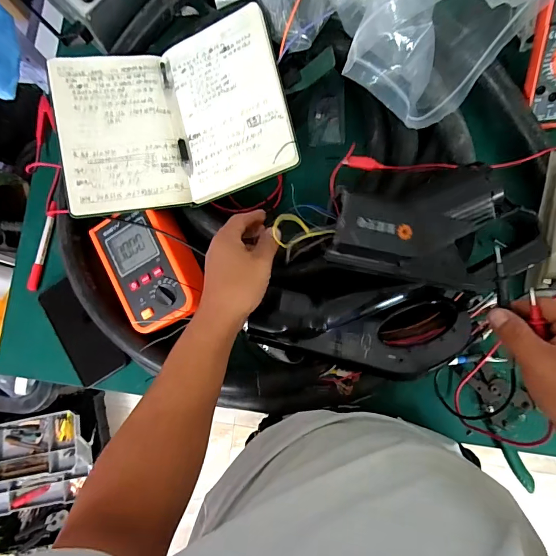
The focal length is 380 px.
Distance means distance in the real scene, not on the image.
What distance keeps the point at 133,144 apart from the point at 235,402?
35.1cm

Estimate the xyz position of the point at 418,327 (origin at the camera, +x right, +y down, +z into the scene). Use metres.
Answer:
(0.170, 0.061, 0.464)

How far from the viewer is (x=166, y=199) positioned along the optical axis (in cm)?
47.2

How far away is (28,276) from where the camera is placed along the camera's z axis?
567 mm

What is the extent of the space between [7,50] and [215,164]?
1.353 feet

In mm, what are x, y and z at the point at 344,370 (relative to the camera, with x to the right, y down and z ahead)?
(82, 117, 472)

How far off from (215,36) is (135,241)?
0.28 metres

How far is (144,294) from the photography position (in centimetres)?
47.9

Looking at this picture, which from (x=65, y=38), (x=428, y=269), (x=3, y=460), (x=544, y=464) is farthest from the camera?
(x=3, y=460)

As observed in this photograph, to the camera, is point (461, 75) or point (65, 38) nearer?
point (461, 75)

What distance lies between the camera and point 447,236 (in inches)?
17.09

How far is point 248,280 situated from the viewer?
361 millimetres

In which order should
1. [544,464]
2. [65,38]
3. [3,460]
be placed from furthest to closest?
[3,460] → [65,38] → [544,464]

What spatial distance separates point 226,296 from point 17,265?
1.381ft

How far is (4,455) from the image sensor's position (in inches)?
46.51

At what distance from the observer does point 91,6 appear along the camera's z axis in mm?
505

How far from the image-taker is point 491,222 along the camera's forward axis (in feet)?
1.77

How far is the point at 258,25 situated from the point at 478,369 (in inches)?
19.68

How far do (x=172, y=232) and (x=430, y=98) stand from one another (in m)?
0.36

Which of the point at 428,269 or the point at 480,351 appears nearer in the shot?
the point at 428,269

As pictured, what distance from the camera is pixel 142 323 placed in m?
0.48

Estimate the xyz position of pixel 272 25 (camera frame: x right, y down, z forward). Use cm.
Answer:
(-0.8, -30.9, 48.2)

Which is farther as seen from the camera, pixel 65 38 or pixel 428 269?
pixel 65 38
